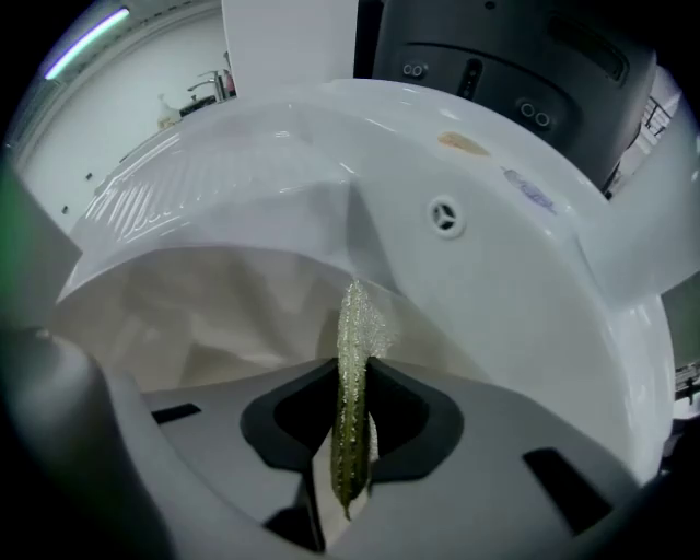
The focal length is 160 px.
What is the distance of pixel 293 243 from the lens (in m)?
0.150

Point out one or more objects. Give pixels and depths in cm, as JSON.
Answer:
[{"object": "scrubber", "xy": [352, 327], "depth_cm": 10.4}]

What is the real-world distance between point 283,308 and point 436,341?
0.140 meters

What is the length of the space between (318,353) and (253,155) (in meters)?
0.227

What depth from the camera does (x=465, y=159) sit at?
0.075m

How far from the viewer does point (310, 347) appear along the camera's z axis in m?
0.147

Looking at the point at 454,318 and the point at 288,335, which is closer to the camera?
the point at 454,318

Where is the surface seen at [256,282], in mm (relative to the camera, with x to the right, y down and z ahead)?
(-88, 4, 138)

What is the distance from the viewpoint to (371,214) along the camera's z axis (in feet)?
0.488

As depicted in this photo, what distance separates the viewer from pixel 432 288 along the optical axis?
0.119m

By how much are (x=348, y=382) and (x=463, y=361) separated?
89 millimetres

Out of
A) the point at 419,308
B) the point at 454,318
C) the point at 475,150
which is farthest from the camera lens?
the point at 419,308

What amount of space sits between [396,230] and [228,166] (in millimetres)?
191

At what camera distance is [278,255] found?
144 mm

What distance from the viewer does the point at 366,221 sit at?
0.507 feet

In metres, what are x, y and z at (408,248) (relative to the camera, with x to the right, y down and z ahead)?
(0.043, -0.023, 0.127)

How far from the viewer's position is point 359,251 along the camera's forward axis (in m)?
0.171

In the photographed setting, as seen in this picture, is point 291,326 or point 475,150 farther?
point 291,326
